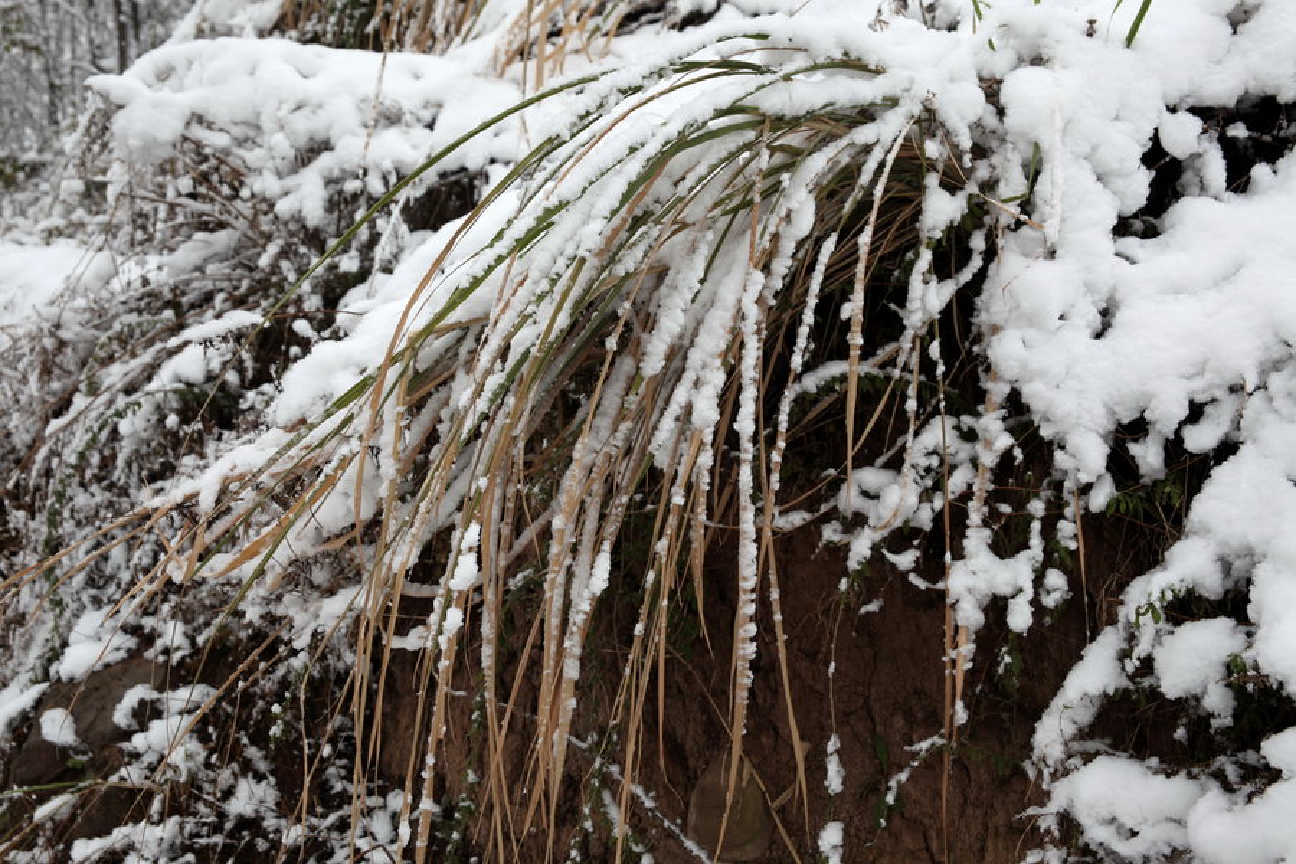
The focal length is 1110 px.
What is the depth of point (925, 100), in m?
1.211
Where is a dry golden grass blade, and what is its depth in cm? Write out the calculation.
Position in the image: (860, 291)
Endpoints: (848, 507), (912, 118)
Size in the image = √((912 - 848)² + (507 - 118)²) = 394 px
Physical size ≈ 40.0 cm
Distance from the camera = focal length × physical size / size in the image = 1110 × 40.0 / 394 = 112.7 cm
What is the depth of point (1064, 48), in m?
1.261
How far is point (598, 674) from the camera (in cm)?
139.9
